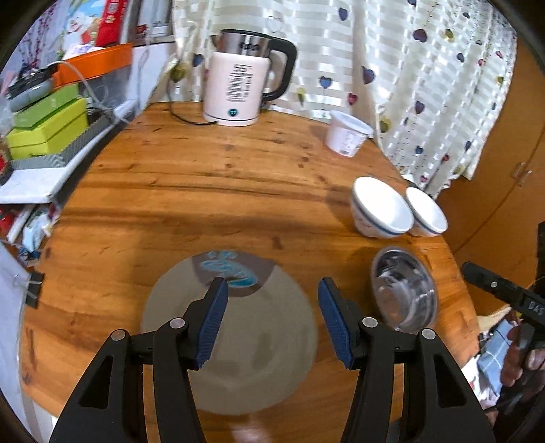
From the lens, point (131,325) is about 15.6 cm away.
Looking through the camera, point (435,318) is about 19.0 cm away.
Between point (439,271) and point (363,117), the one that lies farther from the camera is point (363,117).
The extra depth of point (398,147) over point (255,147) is 38.2 cm.
